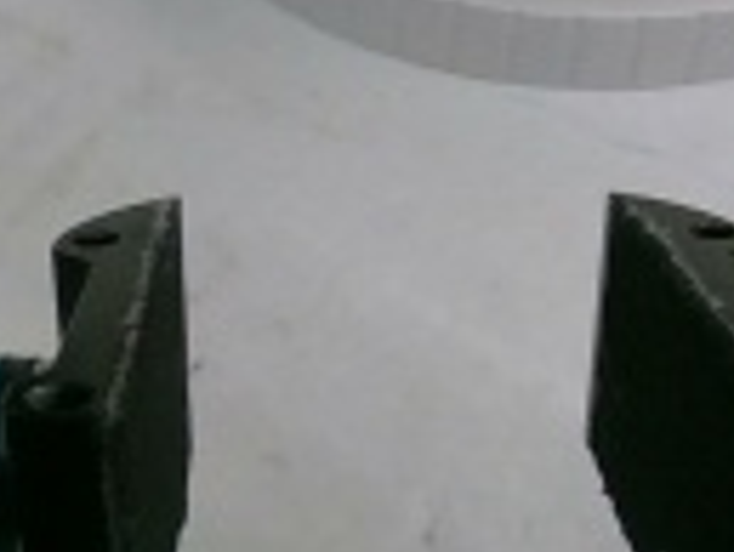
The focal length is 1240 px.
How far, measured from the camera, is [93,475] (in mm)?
78

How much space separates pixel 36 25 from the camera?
226 millimetres

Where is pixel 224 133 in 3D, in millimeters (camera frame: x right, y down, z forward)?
(-24, -24, 208)

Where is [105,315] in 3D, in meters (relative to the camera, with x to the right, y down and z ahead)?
(-0.020, 0.003, 0.092)

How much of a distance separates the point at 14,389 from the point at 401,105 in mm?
139

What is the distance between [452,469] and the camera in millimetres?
168

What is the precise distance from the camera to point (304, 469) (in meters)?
0.168

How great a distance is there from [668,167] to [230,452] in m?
0.086

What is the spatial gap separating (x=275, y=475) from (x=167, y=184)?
5.7 centimetres

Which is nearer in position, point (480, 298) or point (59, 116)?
point (480, 298)

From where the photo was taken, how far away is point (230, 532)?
0.531ft

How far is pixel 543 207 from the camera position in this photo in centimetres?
19.7

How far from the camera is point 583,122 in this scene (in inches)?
8.25

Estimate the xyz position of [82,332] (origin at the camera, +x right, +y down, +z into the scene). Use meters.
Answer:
(-0.021, 0.004, 0.090)

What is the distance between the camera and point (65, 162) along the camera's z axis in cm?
20.4

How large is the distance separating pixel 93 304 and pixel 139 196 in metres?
0.108

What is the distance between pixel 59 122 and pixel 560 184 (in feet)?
0.276

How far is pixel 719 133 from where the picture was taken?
20.8 centimetres

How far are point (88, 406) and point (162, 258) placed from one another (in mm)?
28

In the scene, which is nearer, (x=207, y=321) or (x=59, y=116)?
(x=207, y=321)
